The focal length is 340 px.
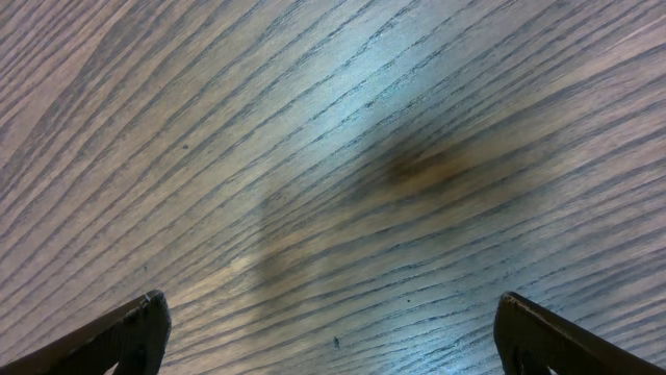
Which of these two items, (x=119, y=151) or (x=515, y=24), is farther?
(x=119, y=151)

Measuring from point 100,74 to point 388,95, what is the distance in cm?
13.3

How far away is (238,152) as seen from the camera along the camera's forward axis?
5.80 inches

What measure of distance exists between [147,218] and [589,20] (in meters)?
0.197

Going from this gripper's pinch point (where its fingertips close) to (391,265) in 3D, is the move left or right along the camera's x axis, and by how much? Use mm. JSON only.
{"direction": "right", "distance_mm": 26}

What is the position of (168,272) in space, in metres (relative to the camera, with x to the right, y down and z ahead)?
(-0.080, 0.042, 0.165)

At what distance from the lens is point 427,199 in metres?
0.134

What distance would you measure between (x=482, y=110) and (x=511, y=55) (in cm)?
2.1

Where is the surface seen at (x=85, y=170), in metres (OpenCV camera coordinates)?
(-0.121, -0.008, 0.166)

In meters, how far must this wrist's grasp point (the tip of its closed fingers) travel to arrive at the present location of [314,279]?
0.056

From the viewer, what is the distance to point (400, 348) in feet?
0.481

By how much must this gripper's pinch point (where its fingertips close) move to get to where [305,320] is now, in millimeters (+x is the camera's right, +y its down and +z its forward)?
(-11, 26, 59)

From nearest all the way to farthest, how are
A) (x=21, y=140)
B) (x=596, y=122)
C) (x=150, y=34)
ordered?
(x=596, y=122), (x=150, y=34), (x=21, y=140)

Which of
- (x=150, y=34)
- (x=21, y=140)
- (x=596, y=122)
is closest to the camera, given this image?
(x=596, y=122)

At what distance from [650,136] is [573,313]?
6.9 cm

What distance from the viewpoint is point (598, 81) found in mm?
116

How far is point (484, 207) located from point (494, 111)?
0.036 meters

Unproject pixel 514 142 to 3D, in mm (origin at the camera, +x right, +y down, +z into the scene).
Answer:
(68, -16, 124)

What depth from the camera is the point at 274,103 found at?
140 millimetres

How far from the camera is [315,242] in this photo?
5.78 inches

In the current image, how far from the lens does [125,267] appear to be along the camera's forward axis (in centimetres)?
17.0

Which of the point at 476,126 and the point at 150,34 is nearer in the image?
the point at 476,126

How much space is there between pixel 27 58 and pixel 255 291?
0.157 m

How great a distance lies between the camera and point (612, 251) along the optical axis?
4.85 inches

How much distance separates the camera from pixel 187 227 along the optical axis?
0.159 m

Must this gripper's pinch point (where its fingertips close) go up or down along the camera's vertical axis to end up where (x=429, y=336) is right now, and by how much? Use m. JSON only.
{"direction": "down", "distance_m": 0.029}
